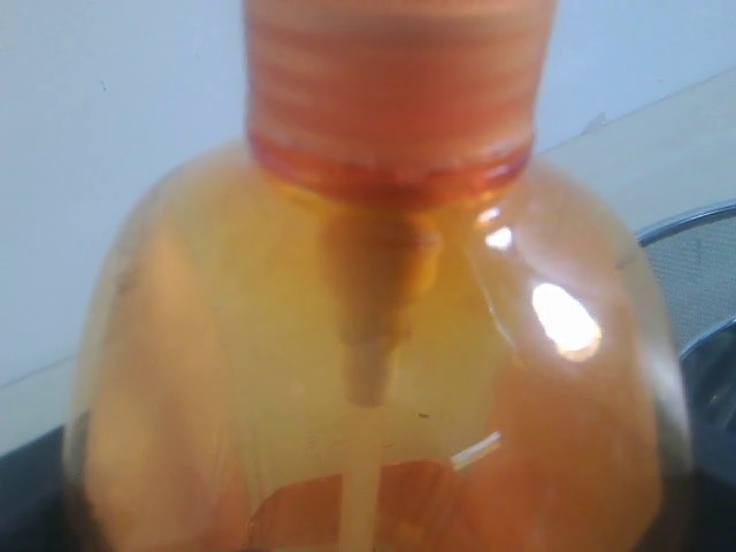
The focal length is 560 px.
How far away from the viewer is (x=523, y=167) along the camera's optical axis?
459mm

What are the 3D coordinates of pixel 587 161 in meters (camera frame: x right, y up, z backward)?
(0.170, 0.068, -0.438)

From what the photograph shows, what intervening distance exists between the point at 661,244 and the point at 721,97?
27.5cm

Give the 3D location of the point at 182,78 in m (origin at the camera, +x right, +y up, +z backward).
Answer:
(-0.117, 0.110, -0.365)

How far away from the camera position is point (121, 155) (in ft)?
1.26

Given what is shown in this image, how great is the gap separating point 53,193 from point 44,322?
116mm

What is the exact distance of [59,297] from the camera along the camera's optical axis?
0.43 metres

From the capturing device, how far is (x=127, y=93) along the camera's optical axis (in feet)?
1.19

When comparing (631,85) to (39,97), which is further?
(631,85)

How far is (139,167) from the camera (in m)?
0.39

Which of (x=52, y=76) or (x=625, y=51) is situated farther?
(x=625, y=51)

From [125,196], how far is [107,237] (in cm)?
3.6

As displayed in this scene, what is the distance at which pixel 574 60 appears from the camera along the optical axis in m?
0.42

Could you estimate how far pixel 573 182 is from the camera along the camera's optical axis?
16.80 inches

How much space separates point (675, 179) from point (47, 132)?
415 mm

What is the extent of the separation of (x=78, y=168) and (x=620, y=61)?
0.40 metres

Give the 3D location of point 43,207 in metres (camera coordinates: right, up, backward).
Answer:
(-0.221, 0.029, -0.392)

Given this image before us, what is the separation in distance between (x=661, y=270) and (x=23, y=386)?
0.45 meters

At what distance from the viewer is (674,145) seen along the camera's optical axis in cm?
41.9

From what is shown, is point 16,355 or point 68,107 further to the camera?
point 16,355

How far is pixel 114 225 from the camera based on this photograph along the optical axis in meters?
0.41
